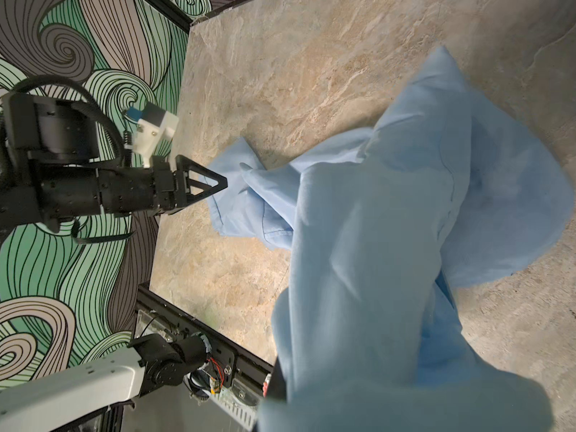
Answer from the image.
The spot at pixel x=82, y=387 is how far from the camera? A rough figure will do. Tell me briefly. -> Along the camera's viewing axis, the spot at pixel x=82, y=387 is 35 cm out.
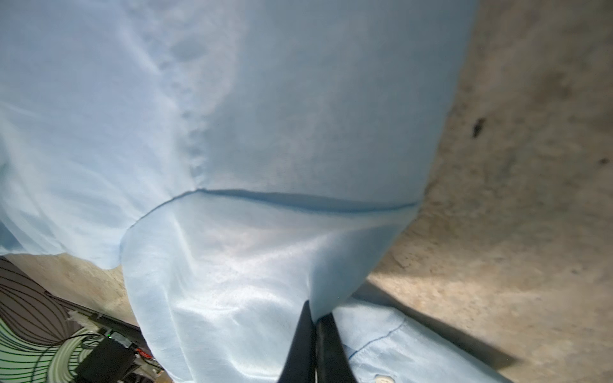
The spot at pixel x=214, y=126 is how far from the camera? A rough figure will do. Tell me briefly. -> Along the camera's viewing axis, the spot at pixel x=214, y=126 is 6 cm out.
